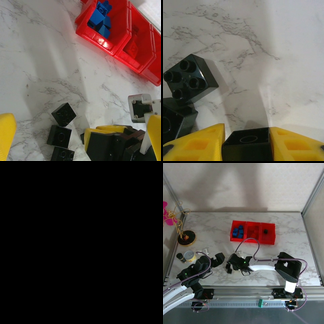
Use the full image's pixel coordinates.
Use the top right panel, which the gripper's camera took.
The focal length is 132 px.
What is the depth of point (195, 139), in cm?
7.1
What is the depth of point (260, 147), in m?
0.07
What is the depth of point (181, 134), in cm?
10.4
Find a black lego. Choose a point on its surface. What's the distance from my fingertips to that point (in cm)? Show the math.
Where the fingertips would meet: at (247, 132), depth ≈ 9.3 cm
Black lego: at (247, 143), depth ≈ 7.9 cm
Ahead = object depth - fingertip depth = 7.9 - 9.3 = -1.4 cm
Right of the fingertips ≈ 0.0 cm
Down from the fingertips ≈ 0.1 cm
Distance = sqrt(ahead^2 + right^2 + down^2) = sqrt((-1.4)^2 + 0.0^2 + 0.1^2) = 1.4 cm
